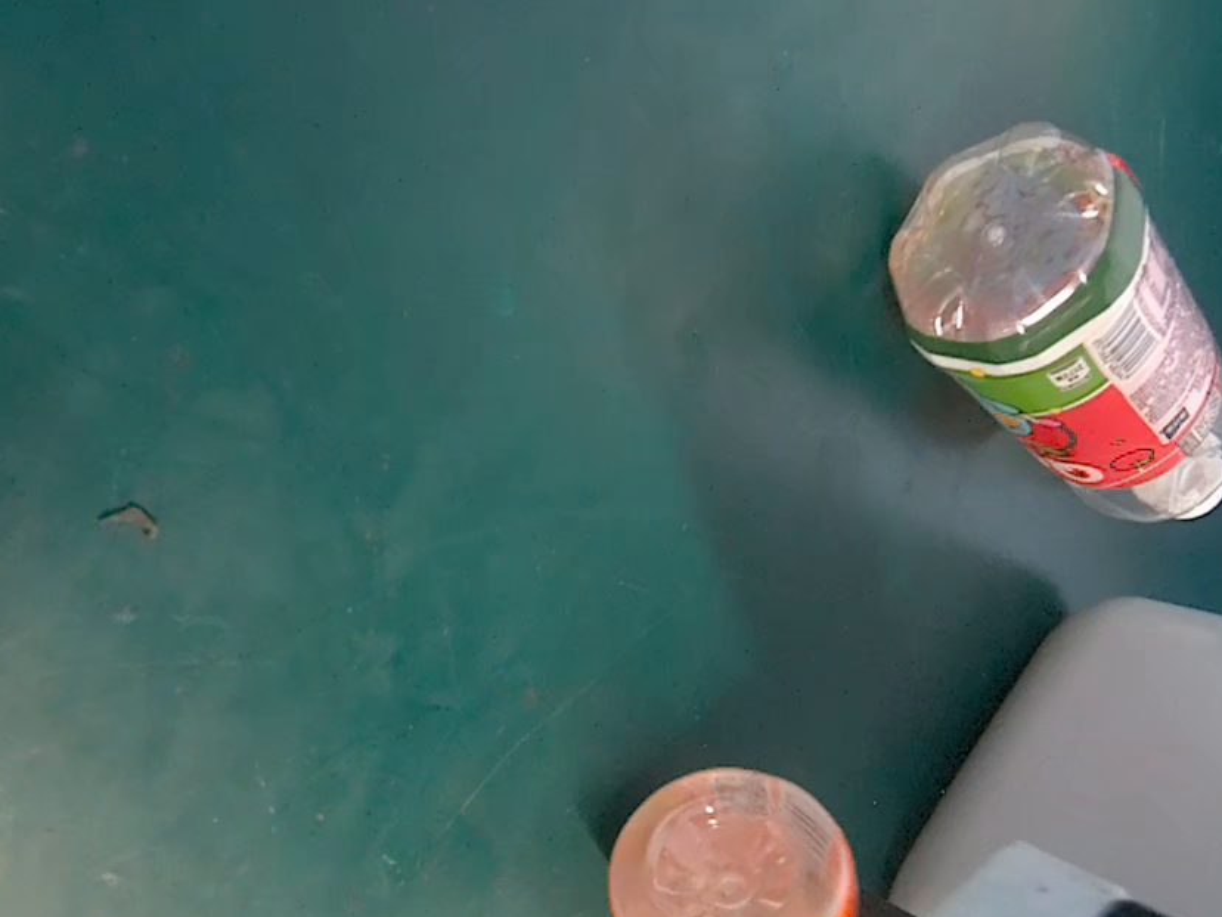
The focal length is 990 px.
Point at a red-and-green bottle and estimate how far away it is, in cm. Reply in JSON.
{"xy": [1112, 377], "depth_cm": 26.2}
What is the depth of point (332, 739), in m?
0.202
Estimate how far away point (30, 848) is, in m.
0.169
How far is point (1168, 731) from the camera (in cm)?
34.2
